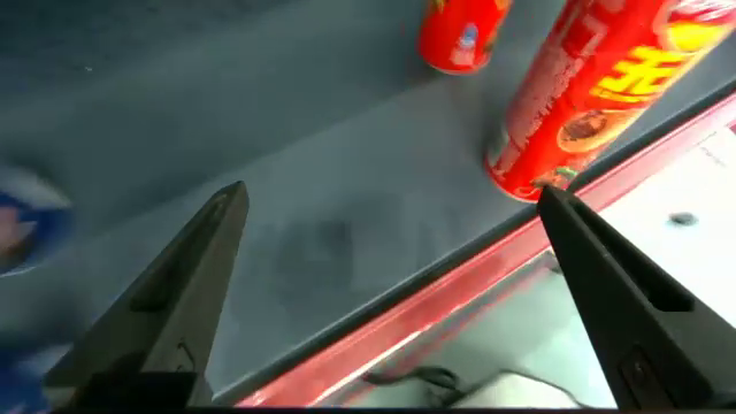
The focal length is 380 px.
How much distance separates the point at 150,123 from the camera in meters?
0.303

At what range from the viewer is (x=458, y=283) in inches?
10.42

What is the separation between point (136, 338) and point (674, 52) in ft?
0.687

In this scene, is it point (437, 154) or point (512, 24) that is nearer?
point (437, 154)

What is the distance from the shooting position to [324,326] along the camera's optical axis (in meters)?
0.238

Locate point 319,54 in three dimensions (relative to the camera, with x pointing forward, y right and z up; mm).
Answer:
(339, -43, 142)

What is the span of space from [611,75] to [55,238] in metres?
0.336

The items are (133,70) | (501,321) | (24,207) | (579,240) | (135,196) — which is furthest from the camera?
(501,321)

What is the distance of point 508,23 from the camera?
36.5 cm

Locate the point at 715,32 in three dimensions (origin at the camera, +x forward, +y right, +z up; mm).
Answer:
(148, 136, 71)

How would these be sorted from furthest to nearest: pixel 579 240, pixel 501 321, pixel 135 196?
1. pixel 501 321
2. pixel 135 196
3. pixel 579 240

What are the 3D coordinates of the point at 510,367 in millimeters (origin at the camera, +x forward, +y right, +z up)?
(1105, 418, -451)

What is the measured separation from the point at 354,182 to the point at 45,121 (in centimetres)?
25.4

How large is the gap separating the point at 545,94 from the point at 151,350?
8.52 inches

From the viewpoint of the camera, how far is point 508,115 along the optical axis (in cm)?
25.1

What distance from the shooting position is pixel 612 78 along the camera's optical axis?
173 mm

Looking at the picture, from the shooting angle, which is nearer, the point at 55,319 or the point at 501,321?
the point at 55,319

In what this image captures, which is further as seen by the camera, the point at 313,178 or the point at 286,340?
the point at 313,178

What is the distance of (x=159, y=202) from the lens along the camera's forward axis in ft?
0.893

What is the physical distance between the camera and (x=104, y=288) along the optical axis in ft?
0.802

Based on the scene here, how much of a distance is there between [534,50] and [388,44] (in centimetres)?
13.6

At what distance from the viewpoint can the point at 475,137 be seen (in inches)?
12.00

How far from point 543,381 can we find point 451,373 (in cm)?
27.6
